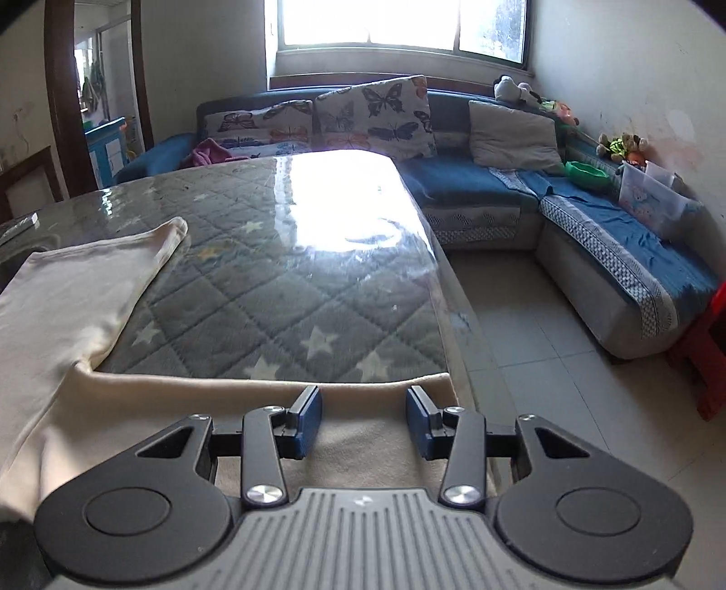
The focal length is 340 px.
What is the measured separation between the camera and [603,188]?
4.540ft

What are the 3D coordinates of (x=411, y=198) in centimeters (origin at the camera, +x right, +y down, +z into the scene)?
(5.8, -14.4, 40.1)

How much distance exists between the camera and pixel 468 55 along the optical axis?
1.988m

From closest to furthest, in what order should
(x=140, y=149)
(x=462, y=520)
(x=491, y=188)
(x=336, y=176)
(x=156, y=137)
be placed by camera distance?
(x=462, y=520), (x=336, y=176), (x=491, y=188), (x=156, y=137), (x=140, y=149)

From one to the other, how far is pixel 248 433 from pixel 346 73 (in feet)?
7.587

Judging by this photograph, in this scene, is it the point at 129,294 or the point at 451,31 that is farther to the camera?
the point at 451,31

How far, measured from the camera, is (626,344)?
0.953 m

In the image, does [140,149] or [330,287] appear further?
[140,149]

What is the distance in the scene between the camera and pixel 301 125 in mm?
1534

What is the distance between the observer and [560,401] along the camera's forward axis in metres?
0.930

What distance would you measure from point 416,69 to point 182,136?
170.1 centimetres

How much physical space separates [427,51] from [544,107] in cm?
98.6

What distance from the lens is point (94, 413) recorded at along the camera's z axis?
0.496 ft

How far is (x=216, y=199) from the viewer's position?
396mm

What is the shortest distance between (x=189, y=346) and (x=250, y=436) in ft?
0.509

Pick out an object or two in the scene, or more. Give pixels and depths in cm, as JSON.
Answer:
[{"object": "tabletop", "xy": [282, 291], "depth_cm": 25.3}, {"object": "sleeve", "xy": [381, 386], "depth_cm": 15.2}]

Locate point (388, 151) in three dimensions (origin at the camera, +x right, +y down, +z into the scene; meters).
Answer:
(0.122, -0.839, 1.604)

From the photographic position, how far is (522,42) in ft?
6.131
